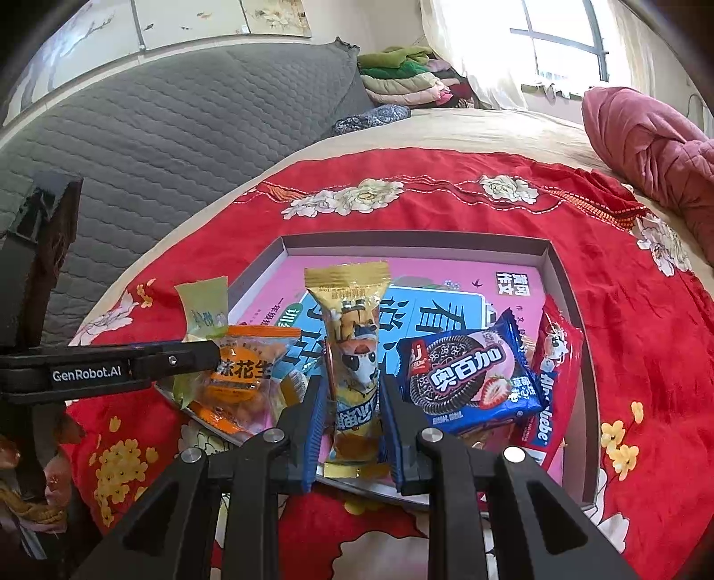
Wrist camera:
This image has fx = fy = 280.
For this image, determine the depth of the surface at (171, 250). Use a full sentence.
Along the camera's viewing axis, the surface at (171, 250) is 0.422 m out.
For this image, determine the depth of the surface at (380, 469). Use a full sentence.
Along the camera's viewing axis, the surface at (380, 469) is 0.105 m out.
For this image, determine the depth of the surface at (465, 245). Use a full sentence.
Along the camera's viewing axis, the surface at (465, 245) is 0.243 m out.
For this image, determine the depth of the surface at (297, 265). Use a full sentence.
Along the camera's viewing axis, the surface at (297, 265) is 0.307 m out.
For this image, determine the depth of the surface at (285, 268). Use a full sentence.
Along the camera's viewing axis, the surface at (285, 268) is 0.309 m out.
For this image, determine the depth of the surface at (373, 385). Use a full sentence.
Along the camera's viewing axis, the surface at (373, 385) is 0.113 m out.
Tell me the distance between the camera and the surface at (238, 367). Use a full sentence.
The camera is separated from the surface at (238, 367) by 0.158 m.
In three-dimensional space, how far apart are the surface at (285, 268) and the surface at (380, 469)? Use a full sentence.
The real-world distance between the surface at (285, 268) and the surface at (380, 469) is approximately 0.253 m.
